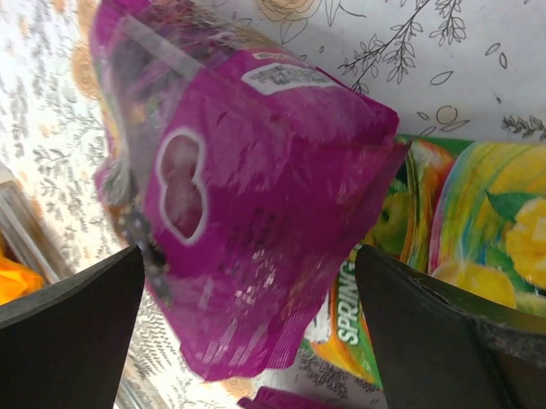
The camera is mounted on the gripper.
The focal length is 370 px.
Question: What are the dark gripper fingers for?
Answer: They are normally used for grasping and holding objects.

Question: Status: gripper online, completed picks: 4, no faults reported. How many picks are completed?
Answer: The status reports 4 completed picks.

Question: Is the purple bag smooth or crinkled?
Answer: The purple bag is crinkled.

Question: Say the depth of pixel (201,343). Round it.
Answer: 15 centimeters, roughly.

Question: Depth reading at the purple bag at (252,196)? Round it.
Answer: 11 centimeters from the camera.

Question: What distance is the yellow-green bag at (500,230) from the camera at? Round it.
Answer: 12 centimeters from the camera.

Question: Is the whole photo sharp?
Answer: No, parts of it look blurry, especially towards the left.

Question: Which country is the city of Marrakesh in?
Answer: Morocco

